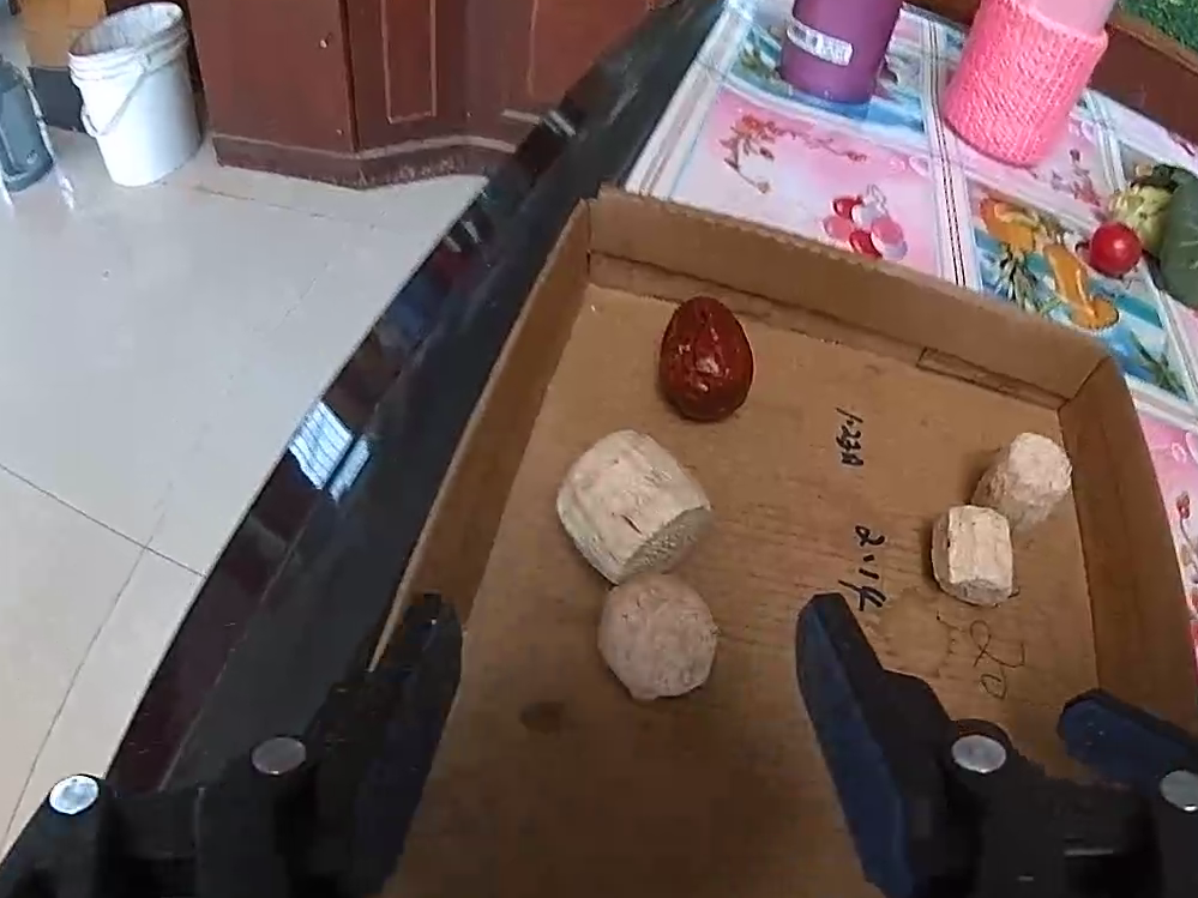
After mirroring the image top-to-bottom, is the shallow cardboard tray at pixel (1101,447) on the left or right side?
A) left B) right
B)
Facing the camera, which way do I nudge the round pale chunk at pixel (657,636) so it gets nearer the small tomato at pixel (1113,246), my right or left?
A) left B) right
A)
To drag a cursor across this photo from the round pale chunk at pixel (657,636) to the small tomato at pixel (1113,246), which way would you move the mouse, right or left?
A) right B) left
A)
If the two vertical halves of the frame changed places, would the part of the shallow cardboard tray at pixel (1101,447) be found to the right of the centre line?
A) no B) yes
A)
